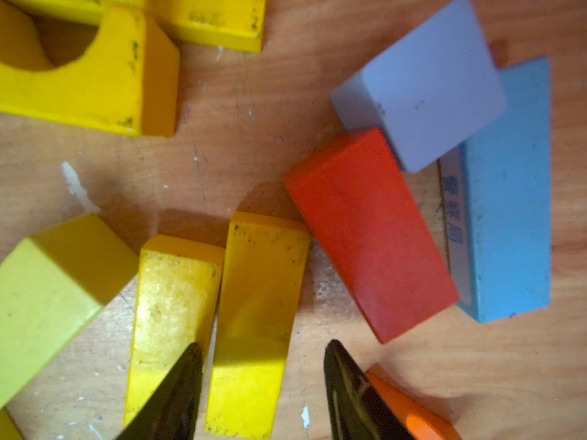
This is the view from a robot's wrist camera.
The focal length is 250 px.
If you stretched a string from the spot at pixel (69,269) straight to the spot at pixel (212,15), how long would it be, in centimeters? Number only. 8.4
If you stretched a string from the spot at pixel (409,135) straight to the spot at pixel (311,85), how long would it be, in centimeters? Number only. 4.1
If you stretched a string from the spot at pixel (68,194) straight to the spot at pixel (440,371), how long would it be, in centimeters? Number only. 18.3
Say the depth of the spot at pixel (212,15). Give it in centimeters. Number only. 7.0
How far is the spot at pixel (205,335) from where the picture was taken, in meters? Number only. 0.096
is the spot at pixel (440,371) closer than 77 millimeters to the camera no
